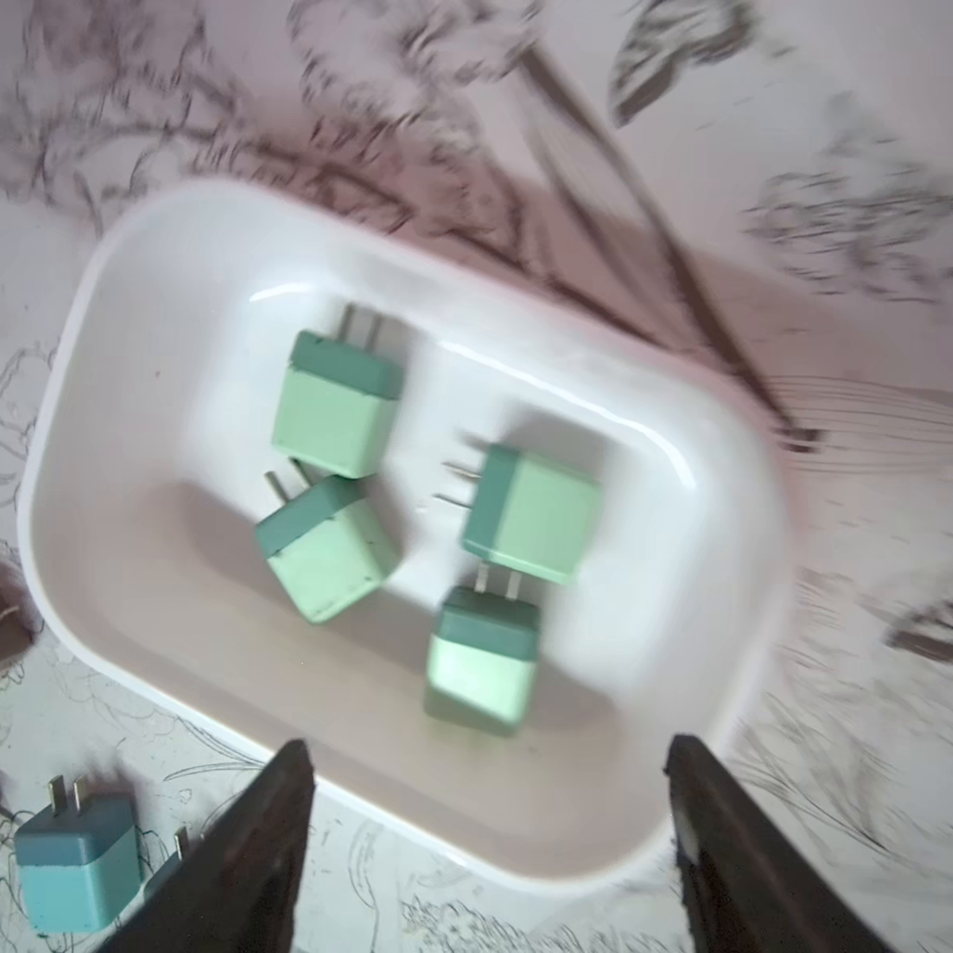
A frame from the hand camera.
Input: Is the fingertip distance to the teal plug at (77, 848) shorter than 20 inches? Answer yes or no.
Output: yes
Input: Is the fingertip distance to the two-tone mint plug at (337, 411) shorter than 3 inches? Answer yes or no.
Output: no
